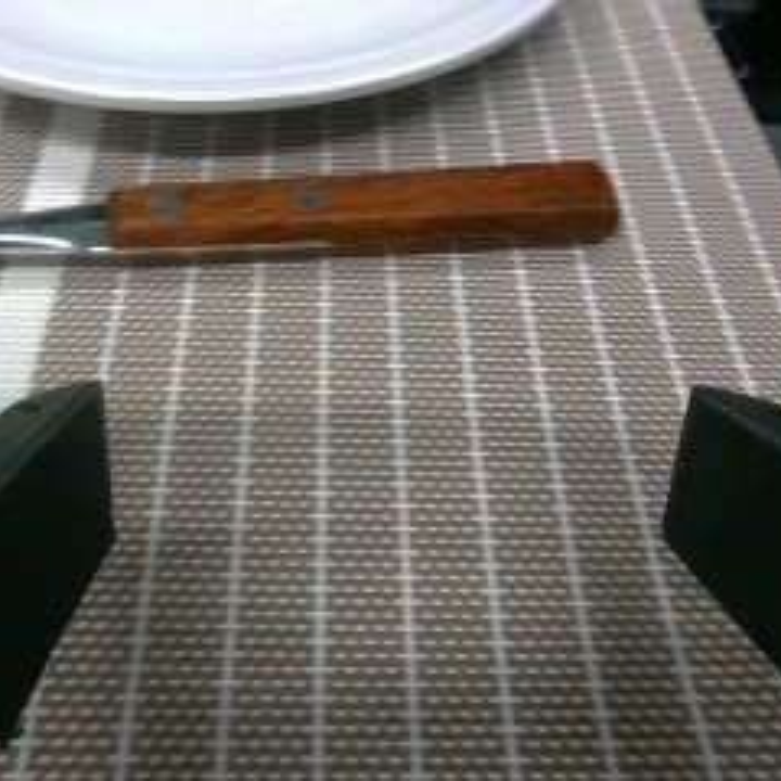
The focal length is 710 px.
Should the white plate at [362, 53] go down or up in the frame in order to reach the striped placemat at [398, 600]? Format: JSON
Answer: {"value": "down"}
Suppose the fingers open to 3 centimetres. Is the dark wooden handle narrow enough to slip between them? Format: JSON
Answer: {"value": true}
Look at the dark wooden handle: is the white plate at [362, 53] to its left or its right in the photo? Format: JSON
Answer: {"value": "left"}
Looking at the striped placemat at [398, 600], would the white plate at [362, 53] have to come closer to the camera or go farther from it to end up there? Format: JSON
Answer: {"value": "closer"}
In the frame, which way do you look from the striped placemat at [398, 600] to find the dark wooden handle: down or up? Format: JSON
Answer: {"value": "up"}
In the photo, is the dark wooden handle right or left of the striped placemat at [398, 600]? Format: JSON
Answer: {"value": "right"}
